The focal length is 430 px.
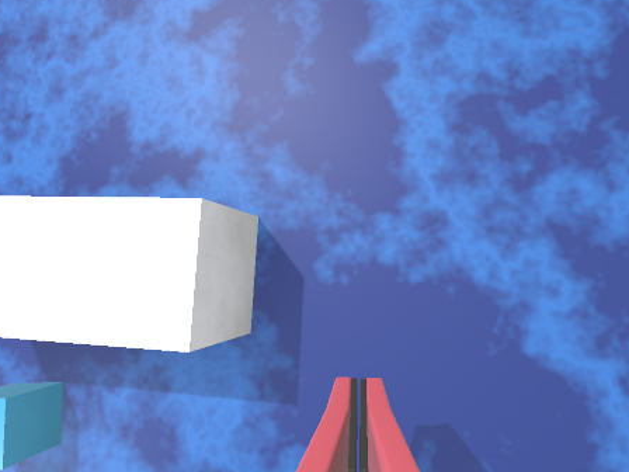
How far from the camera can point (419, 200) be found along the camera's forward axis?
19.7 cm

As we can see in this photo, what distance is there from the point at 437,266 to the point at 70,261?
0.497ft

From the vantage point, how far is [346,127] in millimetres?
210

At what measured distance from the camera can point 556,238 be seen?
178 millimetres

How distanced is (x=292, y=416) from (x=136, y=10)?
0.23 metres

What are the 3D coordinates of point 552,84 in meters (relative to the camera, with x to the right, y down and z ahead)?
(0.109, -0.069, 0.184)

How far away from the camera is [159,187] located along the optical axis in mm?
236

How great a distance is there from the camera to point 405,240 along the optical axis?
0.646 ft

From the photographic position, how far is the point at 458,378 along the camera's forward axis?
0.607 ft

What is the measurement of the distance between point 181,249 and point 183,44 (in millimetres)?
132

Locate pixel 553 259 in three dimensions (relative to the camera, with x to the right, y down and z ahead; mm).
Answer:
(105, 10, 178)

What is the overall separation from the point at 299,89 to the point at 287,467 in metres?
0.18

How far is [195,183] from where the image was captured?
0.754 ft

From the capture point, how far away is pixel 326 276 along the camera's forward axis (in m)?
0.21

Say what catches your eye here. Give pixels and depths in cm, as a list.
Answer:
- block (3, 424): 21.0 cm
